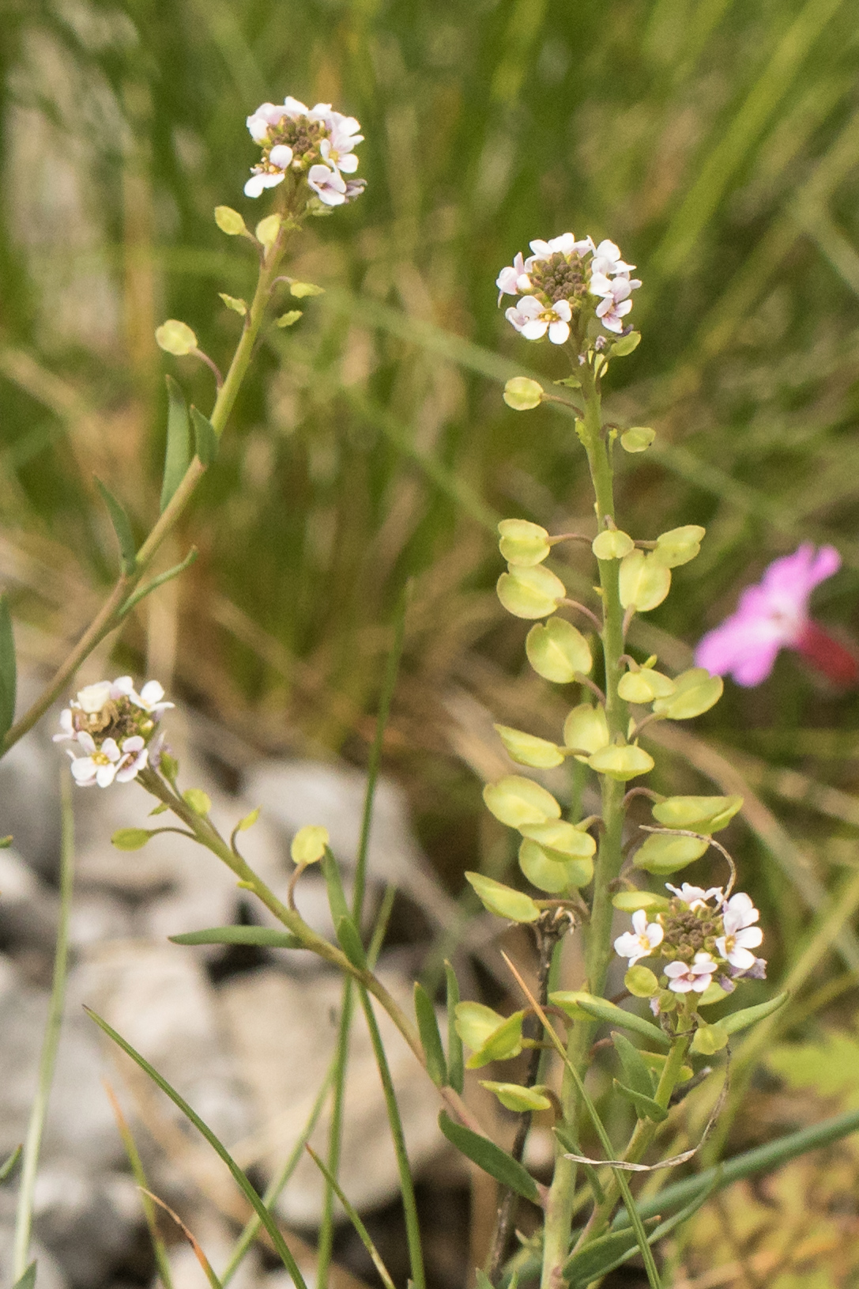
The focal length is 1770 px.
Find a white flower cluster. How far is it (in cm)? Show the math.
Pixel: (698, 939)
Endpoints: (615, 941), (762, 937)
Apparent span = √((762 − 615)² + (941 − 937)²) = 147 px
Real span ≈ 1.1 cm
Depth = focal length × real span ÷ apparent span = 1770 × 1.1 ÷ 147 = 13.2 cm
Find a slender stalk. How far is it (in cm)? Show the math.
Pixel: (48, 1045)
Endpoints: (17, 1280), (67, 777)
Apparent span = √((67 − 17)² + (1280 − 777)²) = 505 px
Real span ≈ 5.0 cm
Depth = focal length × real span ÷ apparent span = 1770 × 5.0 ÷ 505 = 17.5 cm
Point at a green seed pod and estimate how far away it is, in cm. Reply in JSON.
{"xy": [519, 801], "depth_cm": 14.4}
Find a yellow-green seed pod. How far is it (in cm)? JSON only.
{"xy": [697, 812], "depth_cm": 13.9}
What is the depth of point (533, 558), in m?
0.14
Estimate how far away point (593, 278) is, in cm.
13.2
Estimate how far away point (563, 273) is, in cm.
13.3
